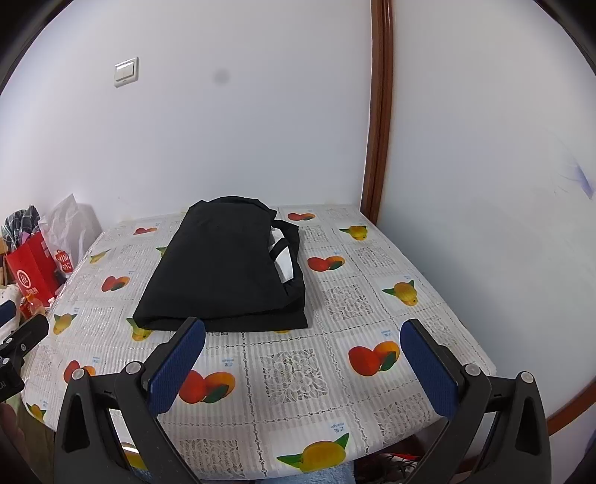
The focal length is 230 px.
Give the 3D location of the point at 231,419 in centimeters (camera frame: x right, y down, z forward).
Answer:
(-8.8, 20.6, 21.4)

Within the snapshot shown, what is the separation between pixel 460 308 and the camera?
0.475 meters

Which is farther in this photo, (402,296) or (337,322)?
(402,296)

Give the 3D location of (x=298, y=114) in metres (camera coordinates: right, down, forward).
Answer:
(-0.015, -0.426, 0.631)

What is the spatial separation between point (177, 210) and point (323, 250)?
50.7 cm

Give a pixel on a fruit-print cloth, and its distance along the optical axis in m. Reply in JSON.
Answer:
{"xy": [298, 376], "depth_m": 0.278}

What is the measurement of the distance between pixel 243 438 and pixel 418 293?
413 millimetres

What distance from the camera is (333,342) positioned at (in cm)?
33.0

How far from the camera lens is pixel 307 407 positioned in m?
0.240

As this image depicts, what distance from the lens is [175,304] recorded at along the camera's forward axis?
31.9cm

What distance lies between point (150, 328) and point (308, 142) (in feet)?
2.190

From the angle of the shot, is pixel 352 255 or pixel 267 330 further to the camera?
pixel 352 255

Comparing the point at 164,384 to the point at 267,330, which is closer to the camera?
the point at 164,384

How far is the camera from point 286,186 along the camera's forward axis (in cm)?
74.5

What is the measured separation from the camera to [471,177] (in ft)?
1.346

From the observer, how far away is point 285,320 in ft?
1.158

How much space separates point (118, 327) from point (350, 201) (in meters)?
0.807

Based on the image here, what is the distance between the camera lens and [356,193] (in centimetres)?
82.1
